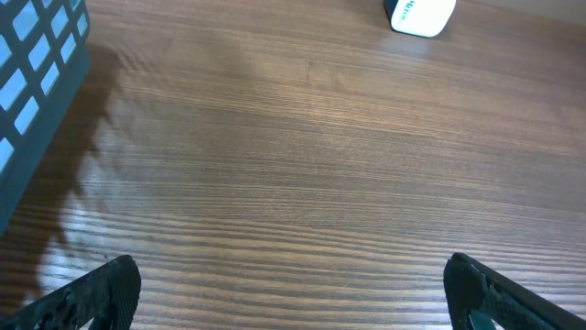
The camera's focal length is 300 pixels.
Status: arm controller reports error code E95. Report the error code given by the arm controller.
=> The arm controller's error code is E95.
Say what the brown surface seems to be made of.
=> It seems to be made of wood, or something with a wood-grain finish.
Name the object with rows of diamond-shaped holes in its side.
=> It looks like a plastic basket.
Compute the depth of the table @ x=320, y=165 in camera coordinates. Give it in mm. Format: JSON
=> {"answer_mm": 285}
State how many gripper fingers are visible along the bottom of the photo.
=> Two fingers.
